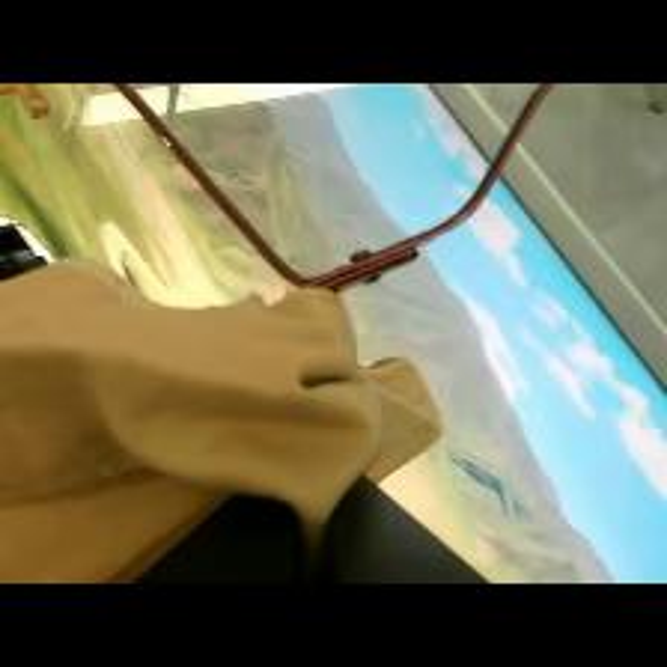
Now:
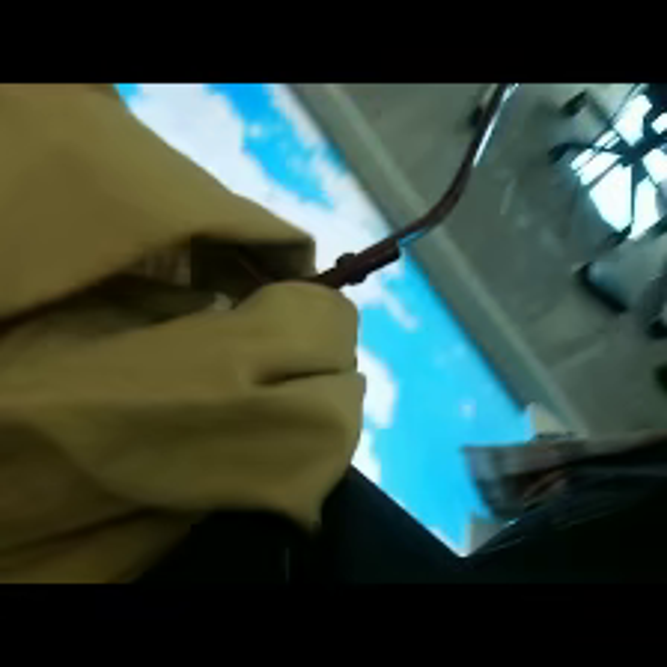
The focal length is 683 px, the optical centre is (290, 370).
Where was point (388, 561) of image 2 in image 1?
on the gripper
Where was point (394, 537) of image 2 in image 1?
on the gripper
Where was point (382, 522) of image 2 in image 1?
on the gripper
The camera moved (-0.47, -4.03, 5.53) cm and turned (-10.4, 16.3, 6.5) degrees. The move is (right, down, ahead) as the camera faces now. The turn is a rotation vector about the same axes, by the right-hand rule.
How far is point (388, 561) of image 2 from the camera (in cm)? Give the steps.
Same point in image 1: it moves with the camera, so can't triangulate
Estimated depth ≈ 10.8 cm
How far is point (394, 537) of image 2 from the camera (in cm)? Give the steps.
Same point in image 1: it moves with the camera, so can't triangulate
Estimated depth ≈ 11.7 cm
